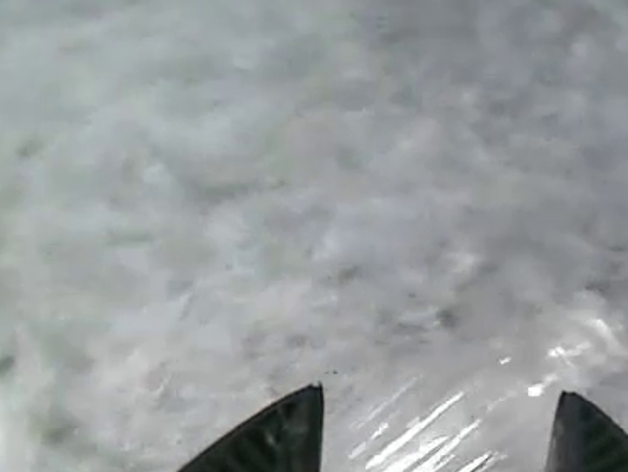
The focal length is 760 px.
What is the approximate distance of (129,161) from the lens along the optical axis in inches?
7.25

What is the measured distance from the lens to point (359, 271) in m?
0.187

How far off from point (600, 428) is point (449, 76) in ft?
0.272

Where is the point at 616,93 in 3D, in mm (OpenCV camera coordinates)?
(65, -31, 161)

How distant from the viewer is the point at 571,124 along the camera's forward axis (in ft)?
0.541

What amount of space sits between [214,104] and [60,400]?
0.323 feet

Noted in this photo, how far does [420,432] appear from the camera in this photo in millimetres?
208

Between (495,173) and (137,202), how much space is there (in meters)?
0.084

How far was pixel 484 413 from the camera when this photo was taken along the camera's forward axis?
0.663 ft

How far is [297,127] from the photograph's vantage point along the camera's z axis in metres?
0.174

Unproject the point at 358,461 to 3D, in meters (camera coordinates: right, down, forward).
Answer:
(0.012, 0.065, 0.215)

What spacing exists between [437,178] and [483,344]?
0.048 metres

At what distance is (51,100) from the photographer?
181 mm

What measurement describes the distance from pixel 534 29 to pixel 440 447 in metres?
0.115

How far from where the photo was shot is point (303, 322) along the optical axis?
196 millimetres

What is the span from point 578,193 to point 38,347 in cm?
14.4

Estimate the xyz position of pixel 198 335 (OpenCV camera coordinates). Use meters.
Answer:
(-0.030, 0.026, 0.203)

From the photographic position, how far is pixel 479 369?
0.196 m
